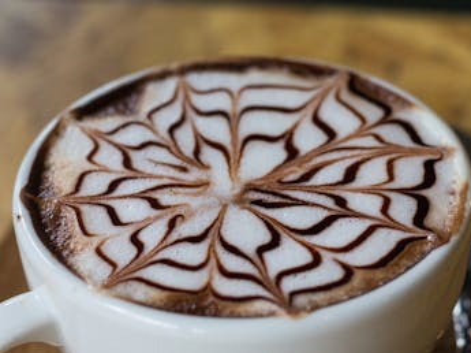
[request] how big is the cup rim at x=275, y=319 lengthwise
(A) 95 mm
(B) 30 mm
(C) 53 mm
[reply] A
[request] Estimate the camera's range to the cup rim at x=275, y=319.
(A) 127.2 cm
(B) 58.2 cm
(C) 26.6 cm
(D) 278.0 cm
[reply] C
